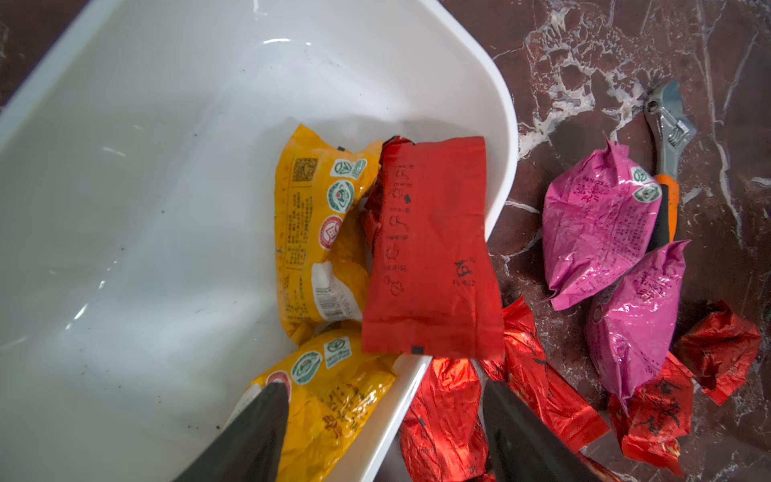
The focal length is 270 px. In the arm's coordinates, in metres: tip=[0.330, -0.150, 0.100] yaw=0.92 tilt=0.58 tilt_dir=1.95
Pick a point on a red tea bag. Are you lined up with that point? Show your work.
Red tea bag: at (659, 404)
Where the gripper would land: (367, 364)
Offset right in the image ≈ 0.248 m
Offset up in the image ≈ -0.074 m
Image right, in the arm's axes = (cos(yaw), sin(yaw)) = (cos(0.92), sin(0.92)) = (0.606, 0.796)
Image up, in the arm's axes = (-sin(yaw), cos(yaw)) = (-0.796, 0.606)
Move = offset right × image right + offset up × image up = 0.248 × (0.606, 0.796) + (-0.074) × (-0.796, 0.606) = (0.209, 0.153) m
Target = tip + move = (0.330, -0.150) + (0.209, 0.153) = (0.539, 0.003) m
Distance to move = √(0.209² + 0.153²) = 0.259 m
Lined up (within 0.02 m)? 0.259 ≥ 0.02, so no
